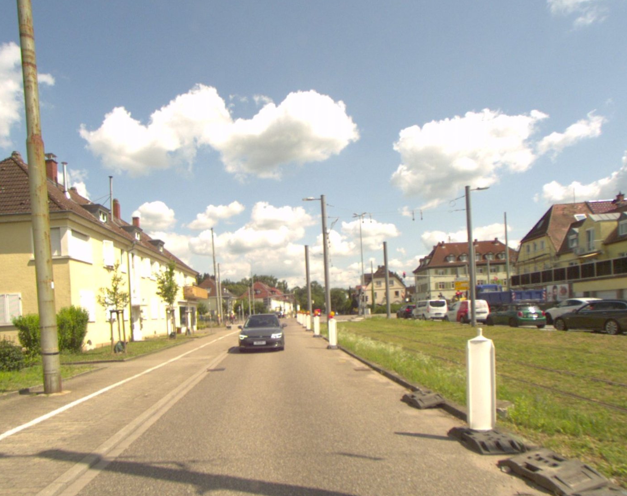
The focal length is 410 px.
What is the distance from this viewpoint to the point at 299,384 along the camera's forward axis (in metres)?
8.79

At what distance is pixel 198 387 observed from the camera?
896 centimetres

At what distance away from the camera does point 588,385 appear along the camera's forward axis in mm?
8756

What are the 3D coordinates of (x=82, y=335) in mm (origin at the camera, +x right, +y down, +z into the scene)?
(-10096, 3723, 16302)

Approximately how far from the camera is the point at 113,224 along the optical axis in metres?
27.0

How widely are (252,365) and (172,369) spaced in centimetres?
250

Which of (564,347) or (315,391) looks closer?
(315,391)

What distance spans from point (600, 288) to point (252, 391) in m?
35.5

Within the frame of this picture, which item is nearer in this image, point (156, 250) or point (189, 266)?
point (156, 250)

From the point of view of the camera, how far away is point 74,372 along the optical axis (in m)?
10.9

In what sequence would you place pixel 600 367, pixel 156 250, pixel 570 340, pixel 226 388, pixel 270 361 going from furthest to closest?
pixel 156 250 > pixel 570 340 > pixel 270 361 > pixel 600 367 > pixel 226 388

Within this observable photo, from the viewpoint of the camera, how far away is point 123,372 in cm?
1145

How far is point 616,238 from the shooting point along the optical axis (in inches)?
1597

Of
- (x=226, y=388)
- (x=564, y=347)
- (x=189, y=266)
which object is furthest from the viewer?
(x=189, y=266)

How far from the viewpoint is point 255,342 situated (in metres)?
14.8

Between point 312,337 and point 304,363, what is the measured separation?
11601 mm

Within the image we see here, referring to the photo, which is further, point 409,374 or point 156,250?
point 156,250

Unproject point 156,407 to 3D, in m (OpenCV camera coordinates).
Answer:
(-2.89, 2.88, 6.83)

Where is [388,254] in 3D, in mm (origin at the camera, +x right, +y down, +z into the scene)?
(7653, 995, 46590)

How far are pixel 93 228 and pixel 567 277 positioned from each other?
126 feet

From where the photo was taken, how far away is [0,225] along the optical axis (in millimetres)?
17402

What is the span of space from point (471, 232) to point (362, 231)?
31.8 meters

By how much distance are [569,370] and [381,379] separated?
4546 mm
